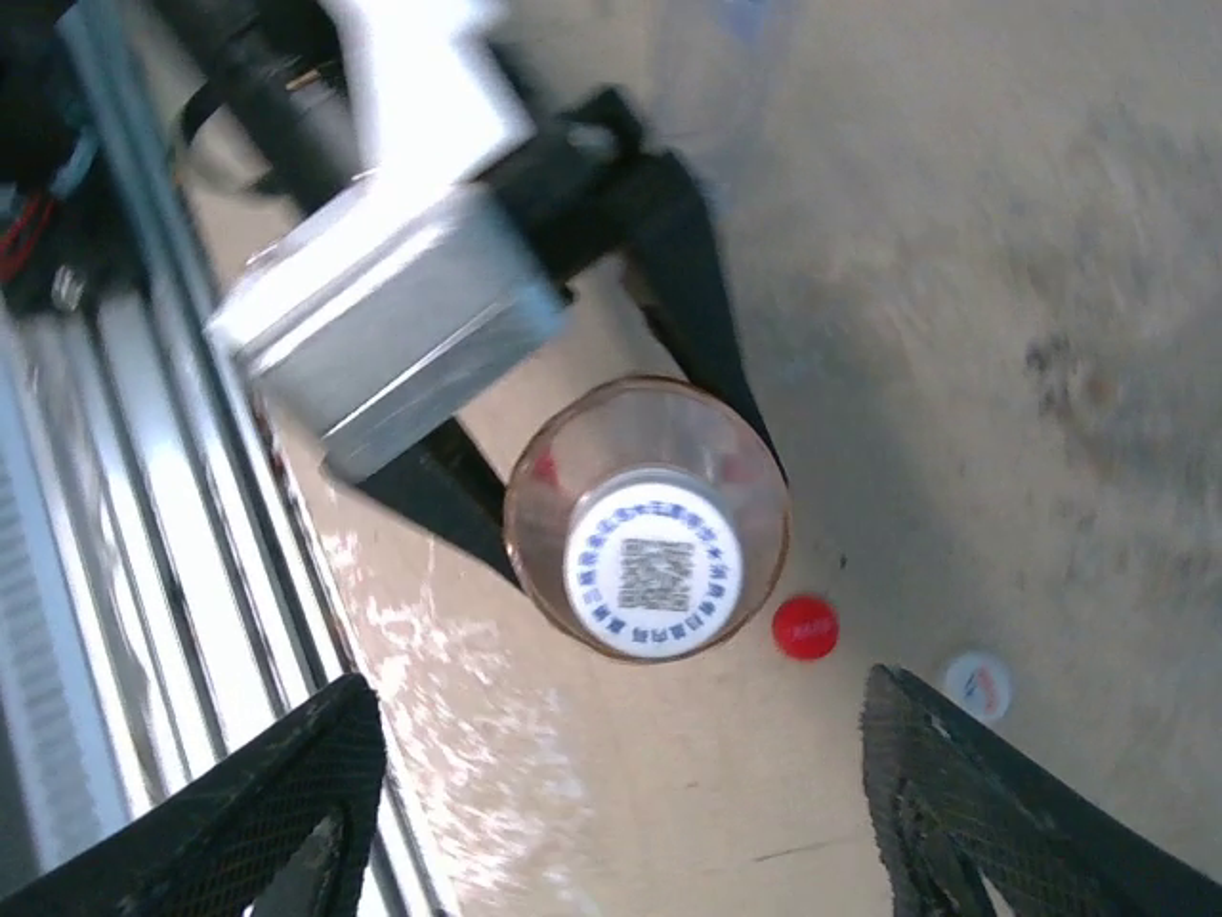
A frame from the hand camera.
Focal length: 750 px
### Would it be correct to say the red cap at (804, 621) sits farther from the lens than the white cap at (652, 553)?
yes

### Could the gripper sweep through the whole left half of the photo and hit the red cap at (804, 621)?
no

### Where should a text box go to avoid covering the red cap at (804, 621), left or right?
left

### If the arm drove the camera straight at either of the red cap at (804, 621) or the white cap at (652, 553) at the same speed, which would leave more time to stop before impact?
the red cap

